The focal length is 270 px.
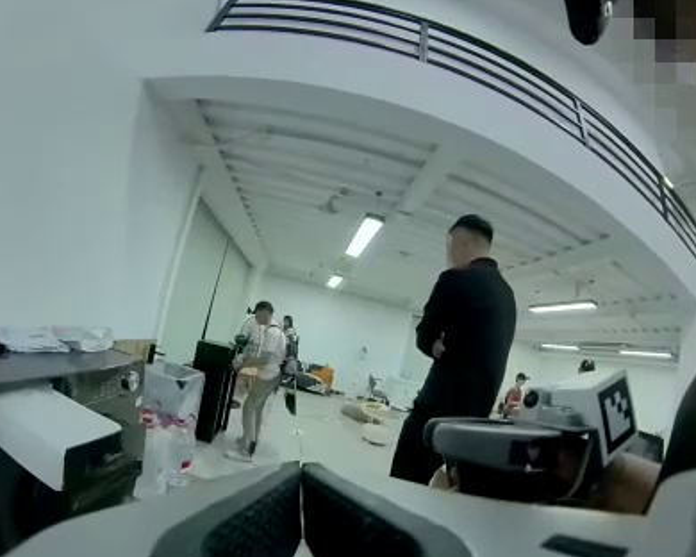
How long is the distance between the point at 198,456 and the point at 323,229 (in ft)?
11.377

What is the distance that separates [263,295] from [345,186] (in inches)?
109.35

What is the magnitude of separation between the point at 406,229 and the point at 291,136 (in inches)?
75.89

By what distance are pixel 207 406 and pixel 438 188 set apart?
3145 mm

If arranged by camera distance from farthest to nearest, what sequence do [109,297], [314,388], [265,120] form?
[314,388] → [265,120] → [109,297]

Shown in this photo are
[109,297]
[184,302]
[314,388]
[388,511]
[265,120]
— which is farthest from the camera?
[314,388]

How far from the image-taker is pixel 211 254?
3538 mm

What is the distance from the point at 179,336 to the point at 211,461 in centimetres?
159.8

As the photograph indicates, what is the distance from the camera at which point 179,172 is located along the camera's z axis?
2102 millimetres

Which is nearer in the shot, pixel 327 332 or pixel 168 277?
pixel 168 277

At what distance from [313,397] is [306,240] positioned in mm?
2858

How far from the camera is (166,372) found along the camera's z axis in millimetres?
1901

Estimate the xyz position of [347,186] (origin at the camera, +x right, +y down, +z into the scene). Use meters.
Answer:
(0.005, -1.009, 2.973)

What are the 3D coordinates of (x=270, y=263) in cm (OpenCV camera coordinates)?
(-144.2, -31.0, 494.5)

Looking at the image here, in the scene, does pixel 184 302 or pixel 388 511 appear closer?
pixel 388 511

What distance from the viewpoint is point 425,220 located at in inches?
130.43

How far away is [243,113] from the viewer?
6.780ft

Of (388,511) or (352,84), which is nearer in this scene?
(388,511)

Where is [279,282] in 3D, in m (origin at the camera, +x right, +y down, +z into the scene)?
(-1.270, 0.065, 4.916)

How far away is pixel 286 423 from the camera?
3300mm

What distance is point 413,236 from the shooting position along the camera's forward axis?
149.06 inches

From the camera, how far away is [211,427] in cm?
218.2

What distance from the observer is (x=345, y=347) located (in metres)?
4.838
